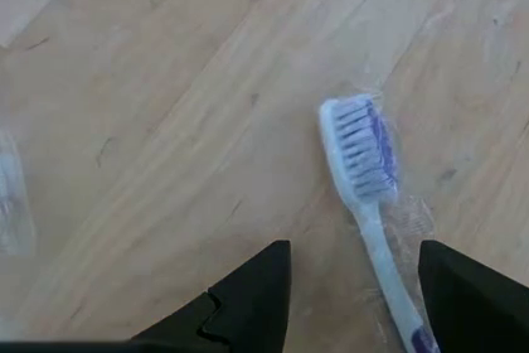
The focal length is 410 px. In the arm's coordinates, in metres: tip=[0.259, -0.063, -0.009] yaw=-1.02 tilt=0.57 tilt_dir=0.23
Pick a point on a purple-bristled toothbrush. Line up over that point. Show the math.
Purple-bristled toothbrush: at (365, 184)
Spot straight below the gripper: (350, 254)
Gap right in the image ≈ 0.003 m
Gap up in the image ≈ 0.019 m
Image right, in the arm's axes = (cos(yaw), sin(yaw)) = (cos(-1.02), sin(-1.02)) = (0.523, -0.852)
Image up, in the arm's axes = (-sin(yaw), cos(yaw)) = (0.852, 0.523)
Move = gap right × image right + gap up × image up = 0.003 × (0.523, -0.852) + 0.019 × (0.852, 0.523) = (0.018, 0.007) m
New position = tip + move = (0.259, -0.063) + (0.018, 0.007) = (0.277, -0.056) m
Distance to move = √(0.018² + 0.007²) = 0.019 m
Already lined up (within 0.02 m)? 0.019 < 0.02, so yes
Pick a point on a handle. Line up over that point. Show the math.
Handle: at (403, 318)
Spot straight below the gripper: (350, 254)
Gap right in the image ≈ 0.014 m
Gap up in the image ≈ -0.017 m
Image right, in the arm's axes = (cos(yaw), sin(yaw)) = (cos(-1.02), sin(-1.02)) = (0.523, -0.852)
Image up, in the arm's axes = (-sin(yaw), cos(yaw)) = (0.852, 0.523)
Move = gap right × image right + gap up × image up = 0.014 × (0.523, -0.852) + (-0.017) × (0.852, 0.523) = (-0.007, -0.021) m
New position = tip + move = (0.259, -0.063) + (-0.007, -0.021) = (0.252, -0.084) m
Distance to move = √((-0.007)² + (-0.021)²) = 0.022 m
Already lined up (within 0.02 m)? 0.022 ≥ 0.02, so no
